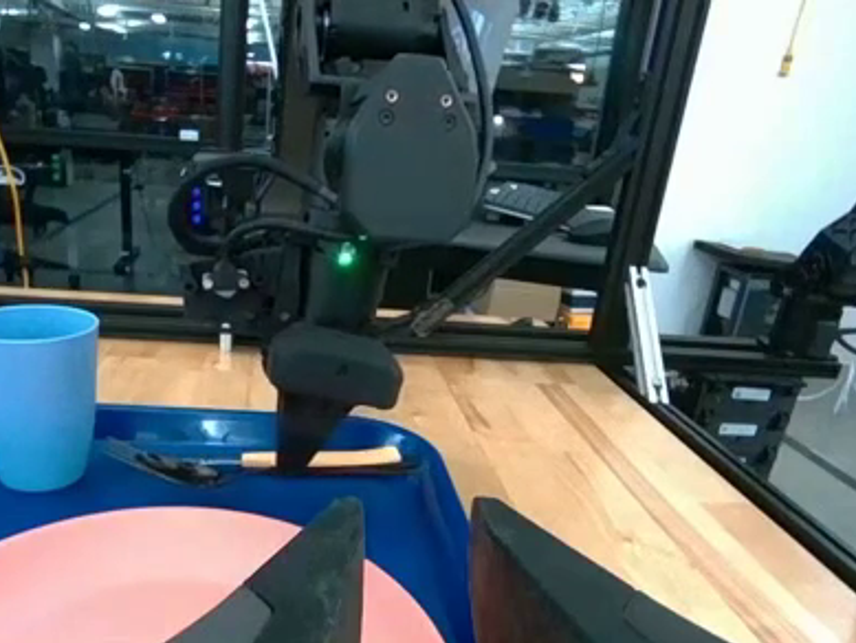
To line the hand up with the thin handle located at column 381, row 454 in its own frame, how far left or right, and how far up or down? right by 1.3cm, down by 15.4cm
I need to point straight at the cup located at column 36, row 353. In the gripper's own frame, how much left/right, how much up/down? left by 18.9cm, down by 5.7cm
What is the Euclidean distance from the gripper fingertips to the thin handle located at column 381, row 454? 40.1cm
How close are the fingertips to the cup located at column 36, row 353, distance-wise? 35.4cm
